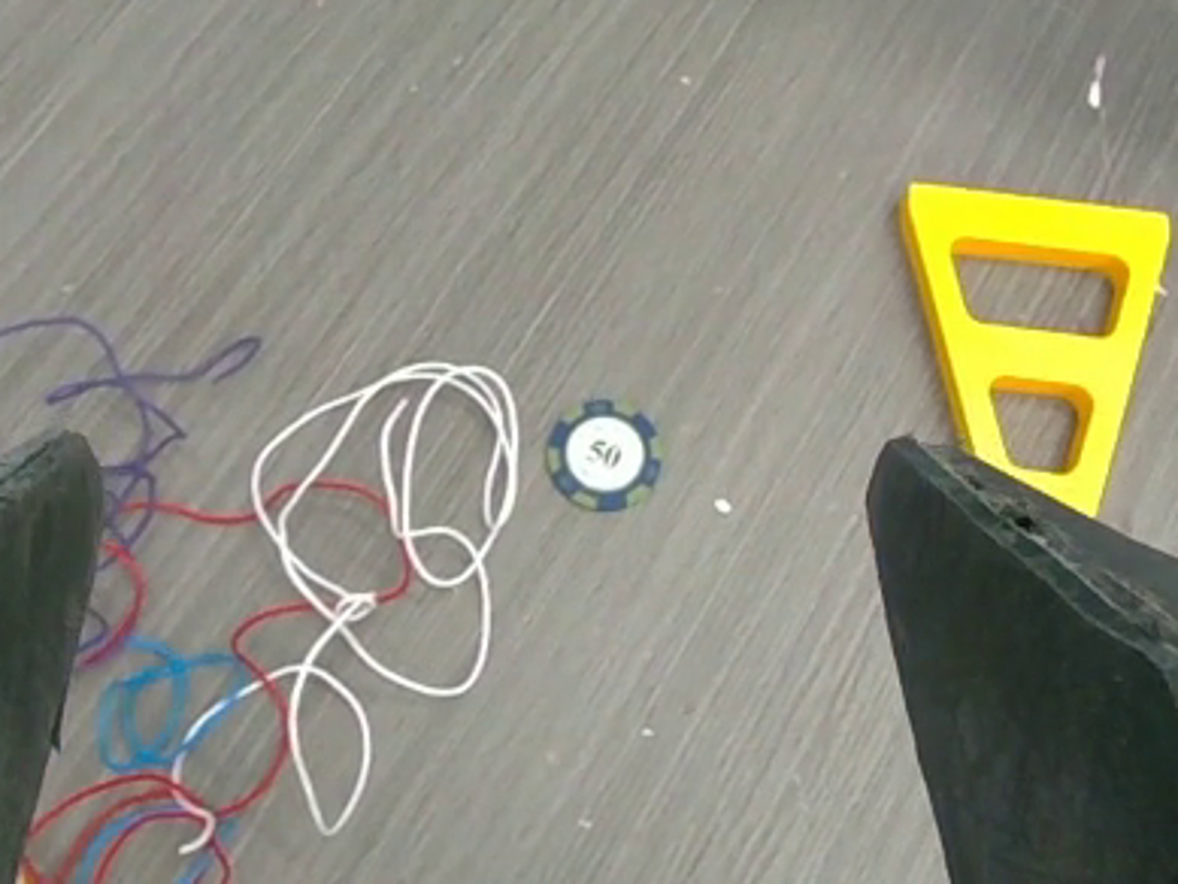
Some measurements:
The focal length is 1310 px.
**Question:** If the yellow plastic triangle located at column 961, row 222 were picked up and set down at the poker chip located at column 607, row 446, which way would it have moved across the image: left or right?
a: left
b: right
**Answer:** a

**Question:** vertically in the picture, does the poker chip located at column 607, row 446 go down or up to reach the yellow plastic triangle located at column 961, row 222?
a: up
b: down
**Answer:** a

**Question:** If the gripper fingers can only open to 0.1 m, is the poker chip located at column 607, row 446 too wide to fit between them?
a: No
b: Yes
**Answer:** a

